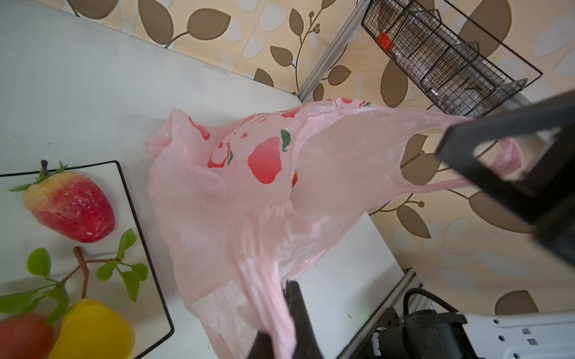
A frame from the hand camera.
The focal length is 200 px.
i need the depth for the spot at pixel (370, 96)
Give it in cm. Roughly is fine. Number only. 69
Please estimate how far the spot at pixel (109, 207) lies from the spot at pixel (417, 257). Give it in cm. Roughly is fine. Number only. 72
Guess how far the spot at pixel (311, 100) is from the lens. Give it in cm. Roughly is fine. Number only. 87
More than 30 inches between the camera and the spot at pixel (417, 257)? Nope
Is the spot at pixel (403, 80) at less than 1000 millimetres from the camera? Yep
